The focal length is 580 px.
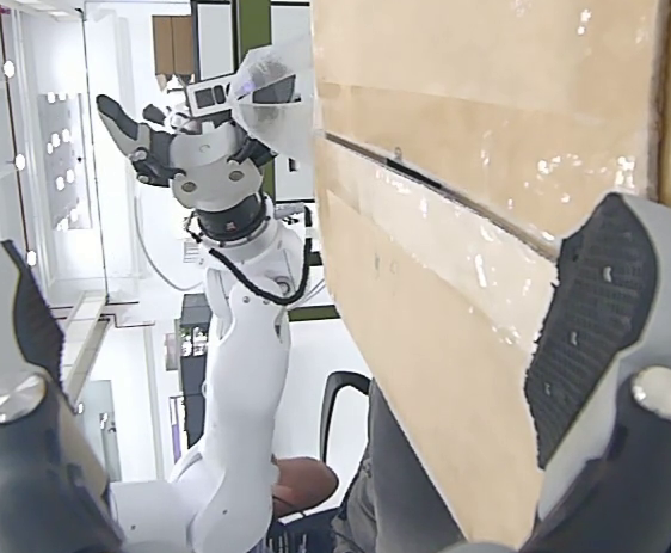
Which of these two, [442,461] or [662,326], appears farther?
[442,461]

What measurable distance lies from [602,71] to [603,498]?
0.075 m

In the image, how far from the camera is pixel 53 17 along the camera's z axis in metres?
6.354

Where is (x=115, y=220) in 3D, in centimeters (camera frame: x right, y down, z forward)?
(-263.2, -66.2, 662.1)

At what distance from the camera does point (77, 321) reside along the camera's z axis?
22.350ft

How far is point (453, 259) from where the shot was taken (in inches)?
7.51

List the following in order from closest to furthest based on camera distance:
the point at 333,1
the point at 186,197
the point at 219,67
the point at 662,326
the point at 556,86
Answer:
1. the point at 662,326
2. the point at 556,86
3. the point at 333,1
4. the point at 186,197
5. the point at 219,67

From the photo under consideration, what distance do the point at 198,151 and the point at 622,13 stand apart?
38.0 cm

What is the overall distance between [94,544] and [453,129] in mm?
143

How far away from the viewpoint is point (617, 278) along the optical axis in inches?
3.49

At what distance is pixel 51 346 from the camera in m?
0.097

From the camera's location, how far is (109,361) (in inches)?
264.43

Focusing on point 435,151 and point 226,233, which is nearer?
point 435,151

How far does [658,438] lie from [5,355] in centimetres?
9.5

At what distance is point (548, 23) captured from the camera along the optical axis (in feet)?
0.379

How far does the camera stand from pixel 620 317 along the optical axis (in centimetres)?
8.6

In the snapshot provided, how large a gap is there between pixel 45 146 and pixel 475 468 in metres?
7.468

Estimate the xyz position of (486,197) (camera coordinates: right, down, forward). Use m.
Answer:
(0.042, -0.023, 0.161)

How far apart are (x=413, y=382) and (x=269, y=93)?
0.270 metres

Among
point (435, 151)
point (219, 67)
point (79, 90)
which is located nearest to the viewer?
point (435, 151)

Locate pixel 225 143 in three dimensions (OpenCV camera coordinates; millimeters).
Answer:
(-89, -103, 432)

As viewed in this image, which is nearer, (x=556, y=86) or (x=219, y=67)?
(x=556, y=86)

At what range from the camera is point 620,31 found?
3.77 inches
